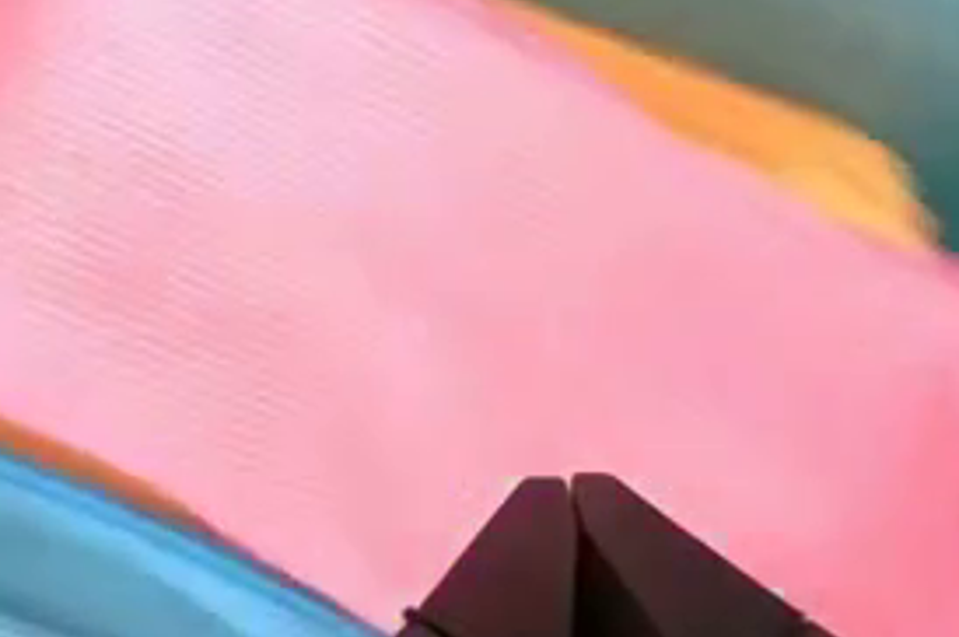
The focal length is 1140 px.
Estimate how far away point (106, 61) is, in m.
0.157
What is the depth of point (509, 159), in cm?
15.9
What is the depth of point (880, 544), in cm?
15.9
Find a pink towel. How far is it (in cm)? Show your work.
Pixel: (320, 257)
Edges: (374, 622), (645, 120)
Apparent size = sqrt((645 - 374)^2 + (622 - 120)^2) = 570 px
Real size ≈ 8.0 cm
Depth = focal length * real size / apparent size = 1140 * 8.0 / 570 = 16.0 cm
